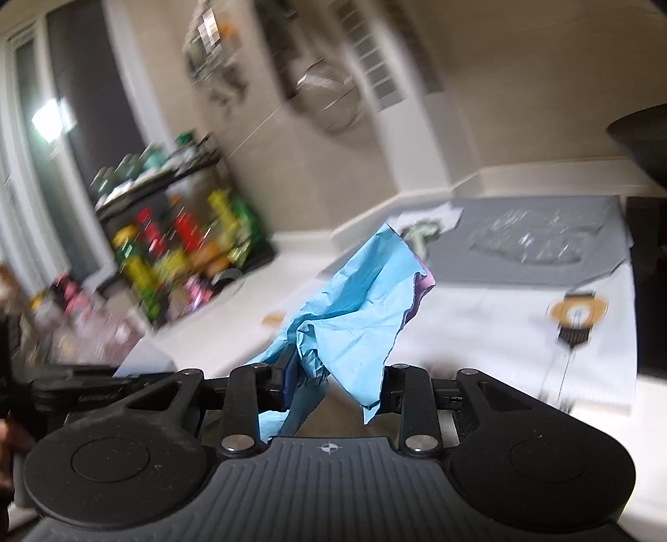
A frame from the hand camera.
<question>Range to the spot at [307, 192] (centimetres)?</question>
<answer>61.9 centimetres.</answer>
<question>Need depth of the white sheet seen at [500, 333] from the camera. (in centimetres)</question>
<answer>24.1 centimetres.</answer>
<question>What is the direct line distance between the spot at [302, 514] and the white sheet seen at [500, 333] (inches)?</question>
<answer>10.0 inches.</answer>
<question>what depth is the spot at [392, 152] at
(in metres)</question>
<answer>0.672 metres.</answer>
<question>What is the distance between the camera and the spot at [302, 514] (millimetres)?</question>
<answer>38 millimetres.</answer>
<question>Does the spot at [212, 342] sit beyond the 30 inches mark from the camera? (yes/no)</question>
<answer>No.</answer>
